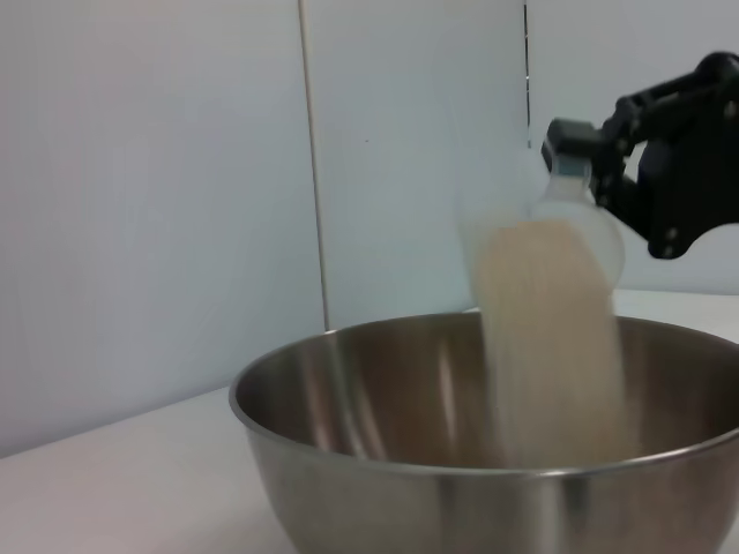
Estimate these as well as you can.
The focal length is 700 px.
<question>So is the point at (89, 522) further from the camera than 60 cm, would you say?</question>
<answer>no</answer>
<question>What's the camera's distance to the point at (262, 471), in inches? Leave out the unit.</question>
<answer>9.6</answer>
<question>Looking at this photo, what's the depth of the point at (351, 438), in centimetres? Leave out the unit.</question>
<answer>35.5</answer>
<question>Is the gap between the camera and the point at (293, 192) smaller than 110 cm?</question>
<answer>yes</answer>
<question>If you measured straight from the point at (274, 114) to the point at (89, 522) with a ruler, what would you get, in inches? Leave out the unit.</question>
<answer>15.3</answer>
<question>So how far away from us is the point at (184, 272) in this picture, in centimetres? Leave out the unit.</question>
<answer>58.5</answer>
